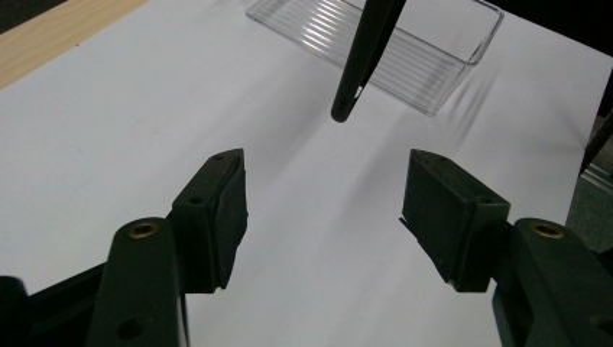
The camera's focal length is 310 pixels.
Q: Estimate the distance from the camera to pixel (550, 74).
[A] 113.3 centimetres
[B] 194.9 centimetres
[C] 65.9 centimetres
[D] 38.3 centimetres
A: [D] 38.3 centimetres
Q: Ranking pixel (166, 188) and pixel (580, 161) by distance from the camera, which comes out farther?
[A] pixel (166, 188)
[B] pixel (580, 161)
A: [B] pixel (580, 161)
Q: is pixel (560, 122) more distant from the lens than pixel (366, 239)
[A] Yes
[B] No
A: [A] Yes
Q: Report the depth value at pixel (447, 175).
[A] 2.1 centimetres
[B] 17.8 centimetres
[C] 4.3 centimetres
[D] 8.8 centimetres
A: [D] 8.8 centimetres
